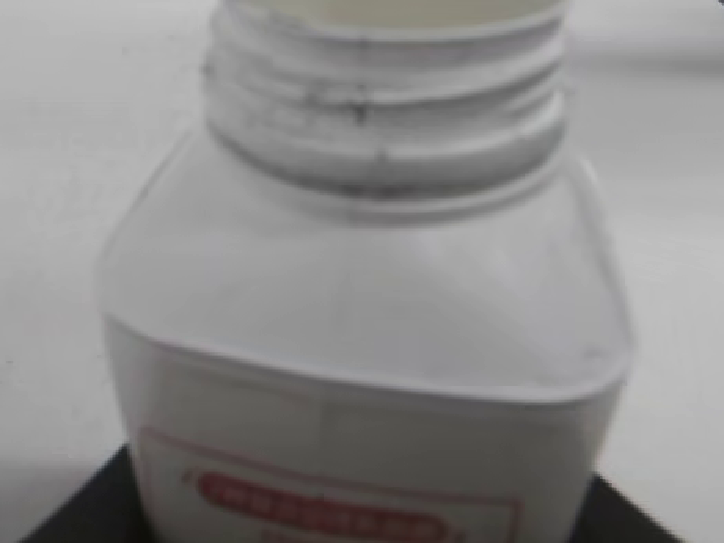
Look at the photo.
Out of pixel (x=63, y=85) and pixel (x=195, y=5), the one further from the camera is pixel (x=195, y=5).
Pixel (x=69, y=405) lies at roughly 17 cm from the camera.
The estimated depth of pixel (x=660, y=154) from the camera is 28 cm.
Between pixel (x=87, y=357) and pixel (x=610, y=255), the lens is nearest to pixel (x=87, y=357).
The z-distance from the camera to pixel (x=713, y=474) is 17 cm.
Measured in 3D, the distance from pixel (x=87, y=357) to pixel (x=63, y=85) is 15 cm.
